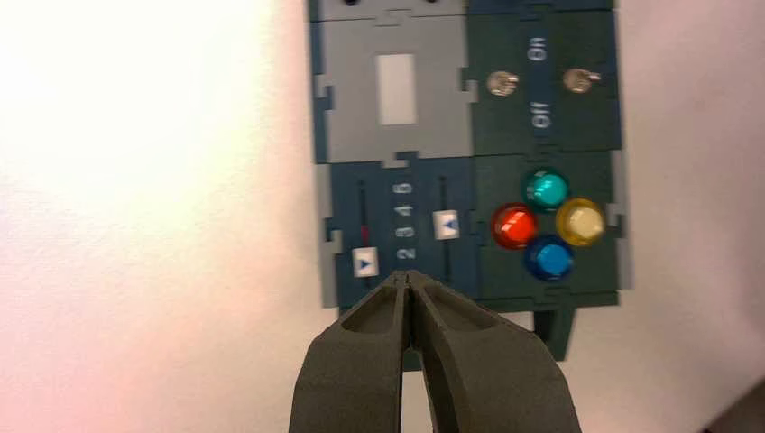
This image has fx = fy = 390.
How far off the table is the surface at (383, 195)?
87 millimetres
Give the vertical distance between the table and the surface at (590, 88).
86 millimetres
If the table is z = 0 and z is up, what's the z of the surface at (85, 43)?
0 millimetres
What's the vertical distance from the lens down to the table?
358 millimetres
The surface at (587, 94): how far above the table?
86 millimetres
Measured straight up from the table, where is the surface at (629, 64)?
0 millimetres
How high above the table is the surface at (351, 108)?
86 millimetres
